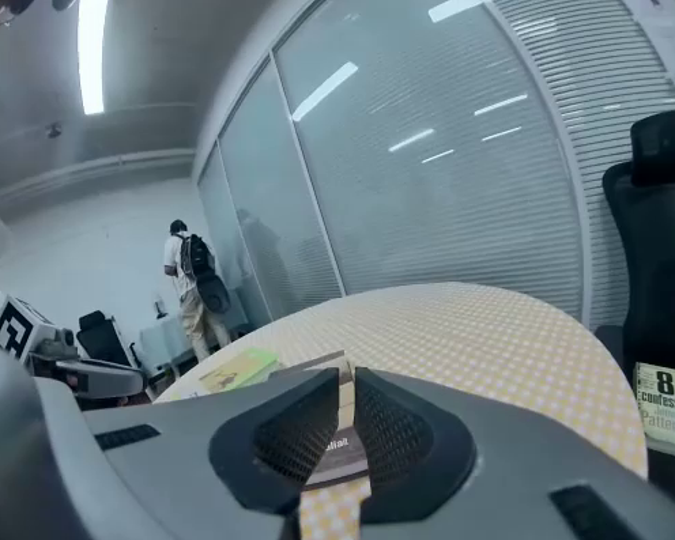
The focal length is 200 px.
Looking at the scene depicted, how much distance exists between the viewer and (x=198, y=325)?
6.256ft

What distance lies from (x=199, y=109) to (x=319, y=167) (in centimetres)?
230.8

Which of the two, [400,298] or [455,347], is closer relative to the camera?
[455,347]

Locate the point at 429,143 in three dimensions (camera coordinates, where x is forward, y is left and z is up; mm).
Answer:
(643, -333, 466)

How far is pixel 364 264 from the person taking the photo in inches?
40.37

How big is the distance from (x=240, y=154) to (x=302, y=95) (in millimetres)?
846

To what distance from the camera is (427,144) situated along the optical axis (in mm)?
648

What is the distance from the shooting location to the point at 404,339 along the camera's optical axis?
41.7 cm

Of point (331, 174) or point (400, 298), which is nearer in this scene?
point (400, 298)

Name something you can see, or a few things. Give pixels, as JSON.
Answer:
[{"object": "book", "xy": [664, 406]}]

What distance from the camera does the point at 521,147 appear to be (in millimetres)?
448

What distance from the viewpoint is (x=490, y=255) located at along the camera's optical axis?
0.62 meters

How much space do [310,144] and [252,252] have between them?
1.15 m

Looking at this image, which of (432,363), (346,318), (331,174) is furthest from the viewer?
(331,174)

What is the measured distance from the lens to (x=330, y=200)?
41.05 inches

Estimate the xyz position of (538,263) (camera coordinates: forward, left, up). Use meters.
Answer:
(0.515, -0.667, 0.022)

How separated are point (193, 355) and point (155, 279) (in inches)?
45.21

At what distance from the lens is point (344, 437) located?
0.23 metres
